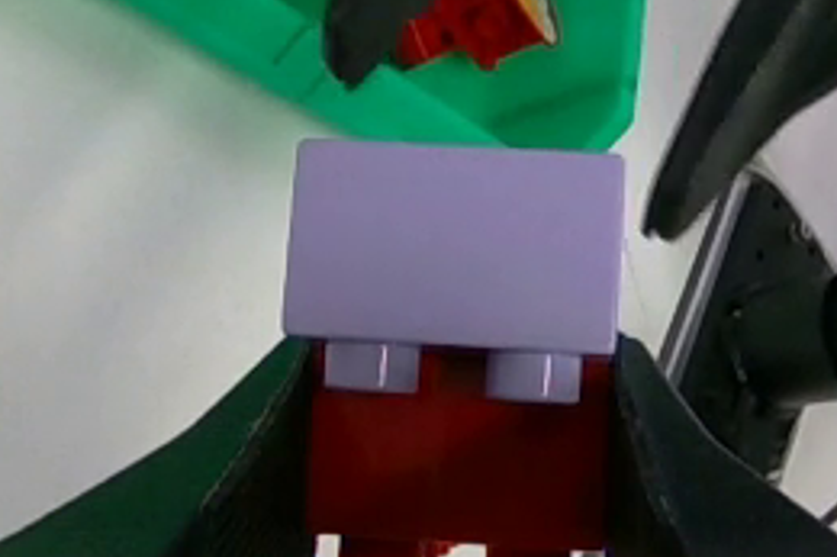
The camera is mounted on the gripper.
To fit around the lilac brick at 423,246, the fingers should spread 1.9 cm.
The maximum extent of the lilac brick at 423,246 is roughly 3.1 cm.
